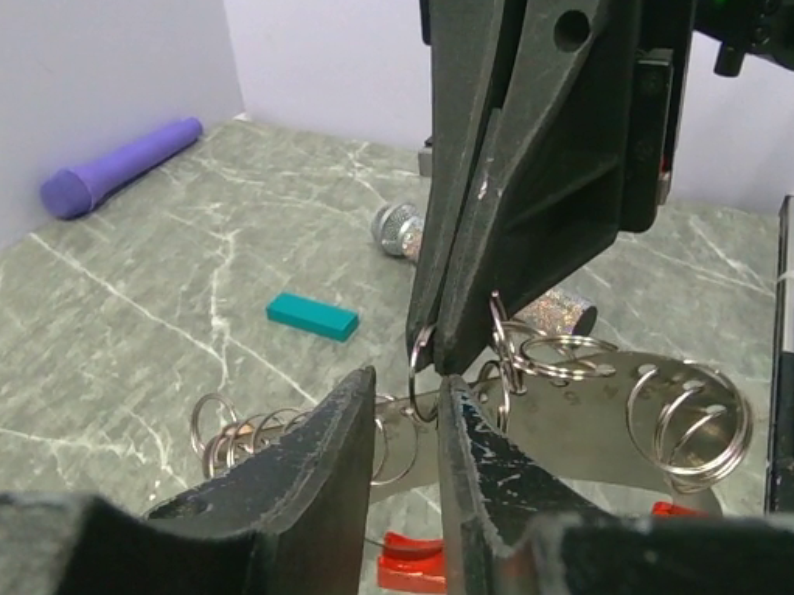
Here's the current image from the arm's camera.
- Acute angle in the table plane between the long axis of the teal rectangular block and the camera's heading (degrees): 61°
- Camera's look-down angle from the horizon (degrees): 37°
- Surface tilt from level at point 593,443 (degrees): 75°
